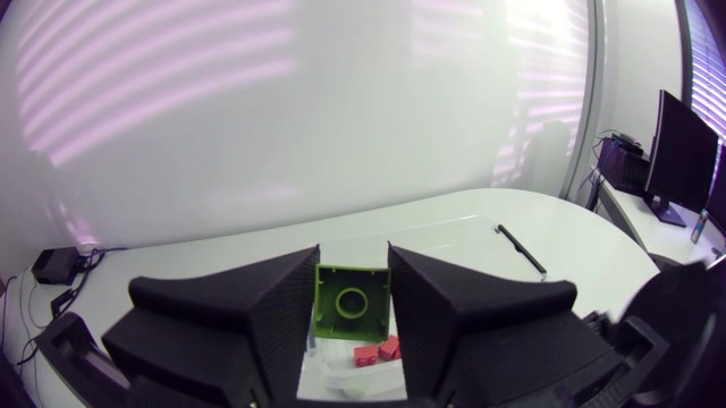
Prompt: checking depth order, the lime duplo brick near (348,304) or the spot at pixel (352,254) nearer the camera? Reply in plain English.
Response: That's the lime duplo brick near (348,304).

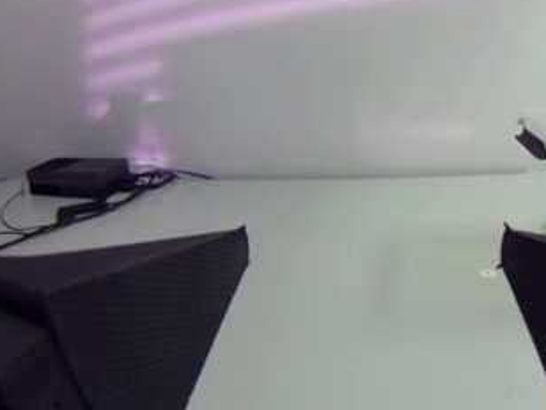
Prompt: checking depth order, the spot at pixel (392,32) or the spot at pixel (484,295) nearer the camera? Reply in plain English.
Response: That's the spot at pixel (484,295).

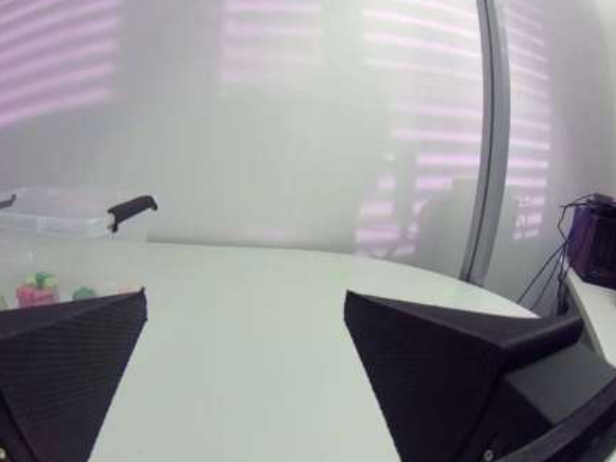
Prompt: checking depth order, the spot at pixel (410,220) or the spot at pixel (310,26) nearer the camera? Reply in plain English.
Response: That's the spot at pixel (310,26).

